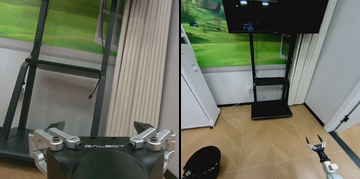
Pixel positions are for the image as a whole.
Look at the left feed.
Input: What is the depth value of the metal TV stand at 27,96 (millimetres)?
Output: The depth is 1067 mm.
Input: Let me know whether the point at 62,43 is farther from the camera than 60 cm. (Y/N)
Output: Y
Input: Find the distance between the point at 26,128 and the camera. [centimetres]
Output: 118.3 cm or so.
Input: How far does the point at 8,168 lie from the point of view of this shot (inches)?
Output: It's about 29.2 in away.
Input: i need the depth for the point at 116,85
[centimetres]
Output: Around 106.8 cm.
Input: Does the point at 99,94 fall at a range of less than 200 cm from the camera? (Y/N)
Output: Y
